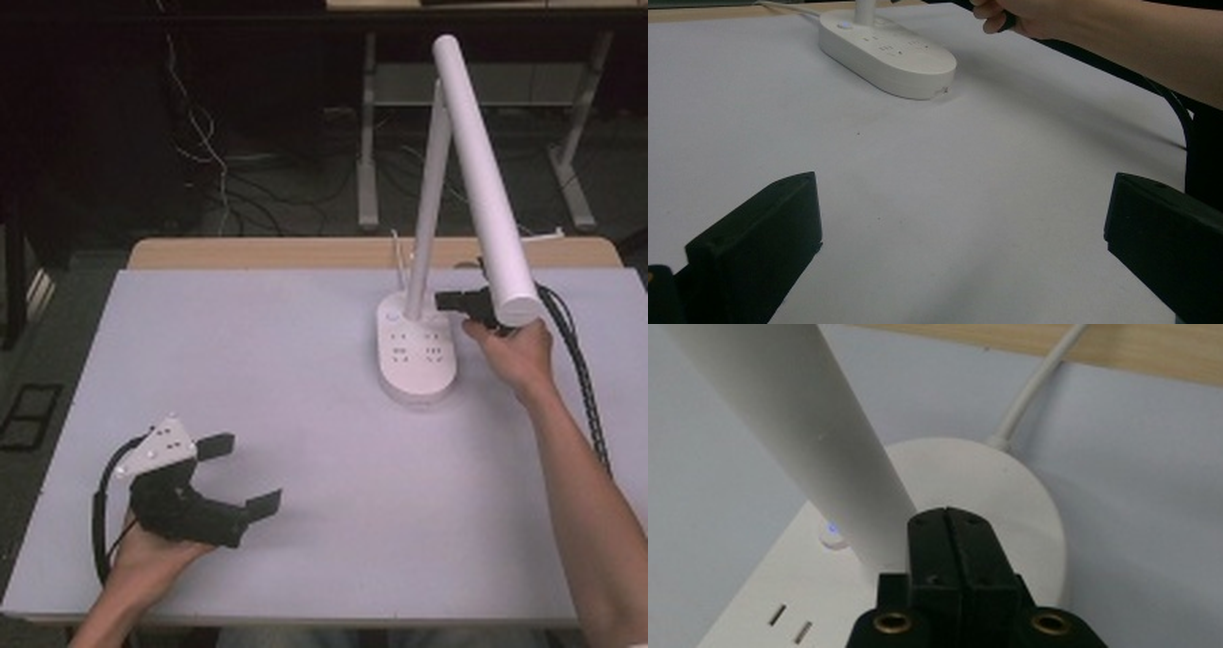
Q: Point column 891, row 532 or point column 730, row 532, farther from camera?
A: point column 730, row 532
Q: For this image, determine the depth of point column 759, row 582. In mm, please.
A: 159
Q: For this image, determine the depth of point column 661, row 623. In mm, please.
A: 197
Q: what is distance of point column 1006, row 510 to the camera
In mm, please.
A: 151
Q: Let me know the depth of point column 1129, row 454. In mm, please.
A: 186
Q: Distance of point column 1073, row 565 from the lens? In mm, please.
A: 167
Q: Could you tell me how far apart point column 759, row 582 and point column 891, row 532 really are? In mm, please.
A: 80
